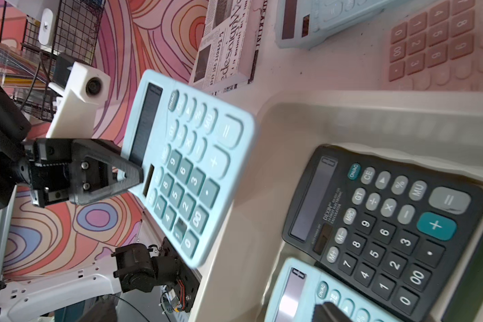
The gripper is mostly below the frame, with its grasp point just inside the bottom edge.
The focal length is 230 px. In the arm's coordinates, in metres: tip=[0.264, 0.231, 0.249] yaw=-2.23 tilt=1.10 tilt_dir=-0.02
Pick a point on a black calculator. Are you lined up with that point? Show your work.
Black calculator: at (384, 218)
Going straight down, the gripper lands at: (374, 292)
Offset right in the picture ≈ 0.021 m
Offset up in the picture ≈ 0.062 m
Picture right, in the arm's axes = (cos(yaw), sin(yaw)) = (cos(-2.23), sin(-2.23)) = (-0.612, -0.790)
Picture up, in the arm's axes = (-sin(yaw), cos(yaw)) = (0.790, -0.612)
Move = offset right * picture right + offset up * picture up = 0.021 * (-0.612, -0.790) + 0.062 * (0.790, -0.612) = (0.036, -0.055) m
Goal = tip + move = (0.264, 0.231) + (0.036, -0.055) = (0.300, 0.176) m
Length of the move = sqrt(0.036^2 + (-0.055)^2) = 0.066 m
Lined up (within 0.02 m)? 0.066 >= 0.02, so no
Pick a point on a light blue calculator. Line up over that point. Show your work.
Light blue calculator: at (189, 135)
Going straight down, the gripper lands at: (374, 292)
Offset right in the picture ≈ -0.068 m
Offset up in the picture ≈ 0.119 m
Picture right, in the arm's axes = (cos(yaw), sin(yaw)) = (cos(-2.23), sin(-2.23)) = (-0.612, -0.790)
Picture up, in the arm's axes = (-sin(yaw), cos(yaw)) = (0.790, -0.612)
Move = offset right * picture right + offset up * picture up = -0.068 * (-0.612, -0.790) + 0.119 * (0.790, -0.612) = (0.136, -0.019) m
Goal = tip + move = (0.264, 0.231) + (0.136, -0.019) = (0.400, 0.212) m
Length of the move = sqrt(0.136^2 + (-0.019)^2) = 0.137 m
Lined up before the move (within 0.02 m)? 0.137 >= 0.02, so no
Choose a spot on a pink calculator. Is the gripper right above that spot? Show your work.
Pink calculator: at (479, 41)
Going straight down, the gripper lands at: (374, 292)
Offset right in the picture ≈ 0.115 m
Offset up in the picture ≈ 0.196 m
Picture right, in the arm's axes = (cos(yaw), sin(yaw)) = (cos(-2.23), sin(-2.23)) = (-0.612, -0.790)
Picture up, in the arm's axes = (-sin(yaw), cos(yaw)) = (0.790, -0.612)
Move = offset right * picture right + offset up * picture up = 0.115 * (-0.612, -0.790) + 0.196 * (0.790, -0.612) = (0.084, -0.211) m
Goal = tip + move = (0.264, 0.231) + (0.084, -0.211) = (0.348, 0.020) m
Length of the move = sqrt(0.084^2 + (-0.211)^2) = 0.227 m
Lined up (within 0.02 m)? 0.227 >= 0.02, so no
